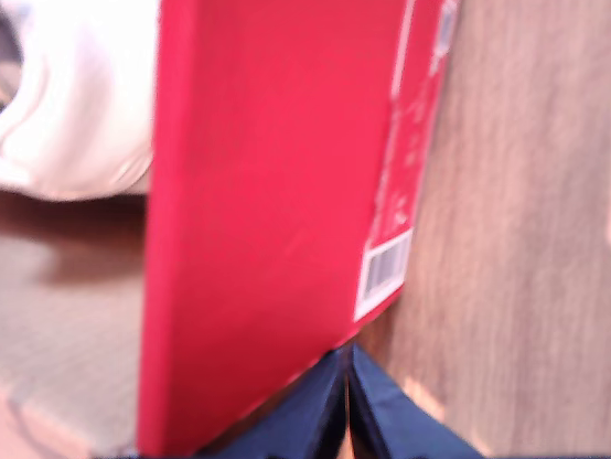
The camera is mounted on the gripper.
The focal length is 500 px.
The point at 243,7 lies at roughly 6.9 centimetres from the camera.
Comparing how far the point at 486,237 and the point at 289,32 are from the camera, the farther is the point at 486,237.
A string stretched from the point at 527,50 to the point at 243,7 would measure 10.7 centimetres.
